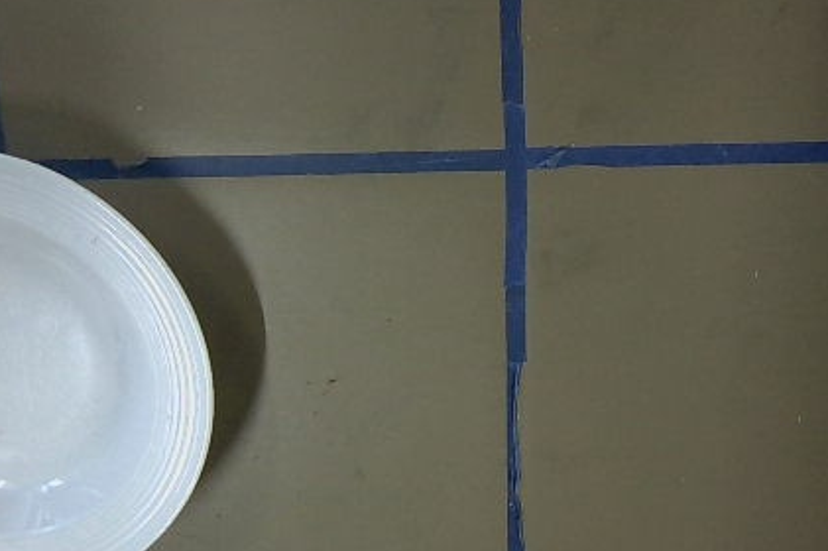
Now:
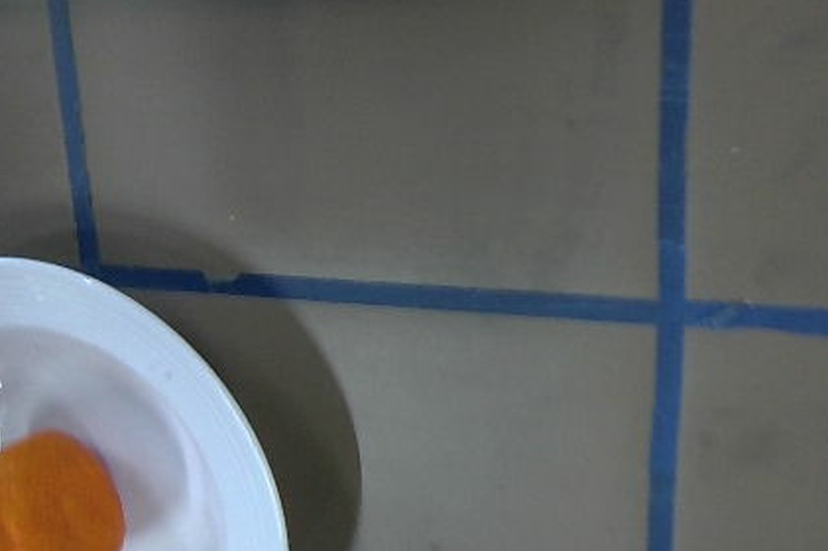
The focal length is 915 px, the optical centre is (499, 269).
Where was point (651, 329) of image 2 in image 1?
[502, 174]
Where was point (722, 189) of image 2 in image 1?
[549, 59]
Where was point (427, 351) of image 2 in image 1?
[321, 208]
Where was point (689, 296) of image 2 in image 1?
[529, 144]
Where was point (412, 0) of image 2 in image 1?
out of view
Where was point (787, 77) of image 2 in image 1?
out of view
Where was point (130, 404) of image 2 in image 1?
[45, 283]
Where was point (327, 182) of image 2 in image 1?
[228, 69]
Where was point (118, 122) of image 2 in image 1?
[27, 25]
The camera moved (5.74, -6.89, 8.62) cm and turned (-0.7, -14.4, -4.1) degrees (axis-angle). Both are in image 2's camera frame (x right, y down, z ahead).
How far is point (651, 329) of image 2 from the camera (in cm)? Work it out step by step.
In image 1: (502, 174)
Lens distortion: small
With the camera's turn undone = (502, 174) rotated by (0.7, 14.4, 4.1) degrees = (745, 168)
Shift in y = 168 - 329 = -161 px
Pixels from centre = 168 - 269 = -101 px
Depth = (focal length * move down - pixels from centre * move ahead) / shift = (915 * (-6.89) - (-101) * 8.62) / (-161) = (-6304.35 - (-870.62)) / (-161) = -5433.73 / (-161) = 33.7 cm
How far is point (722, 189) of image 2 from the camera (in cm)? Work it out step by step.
In image 1: (549, 59)
Lens distortion: small
With the camera's turn undone = (549, 59) rotated by (0.7, 14.4, 4.1) degrees = (805, 49)
Shift in y = 49 - 189 = -140 px
Pixels from centre = 49 - 269 = -220 px
Depth = (focal length * move down - pixels from centre * move ahead) / shift = (915 * (-6.89) - (-220) * 8.62) / (-140) = (-6304.35 - (-1896.4)) / (-140) = -4407.95 / (-140) = 31.5 cm
